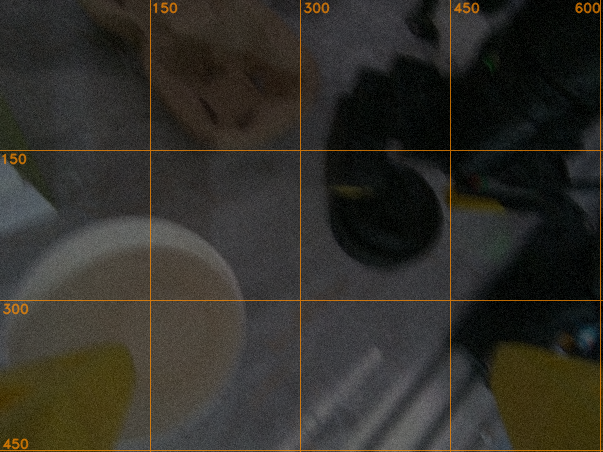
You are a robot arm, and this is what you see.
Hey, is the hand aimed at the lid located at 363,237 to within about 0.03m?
No.
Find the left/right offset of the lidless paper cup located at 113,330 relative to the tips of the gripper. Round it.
Left by 0.13m.
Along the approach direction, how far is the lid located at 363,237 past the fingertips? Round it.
Approximately 0.18m.
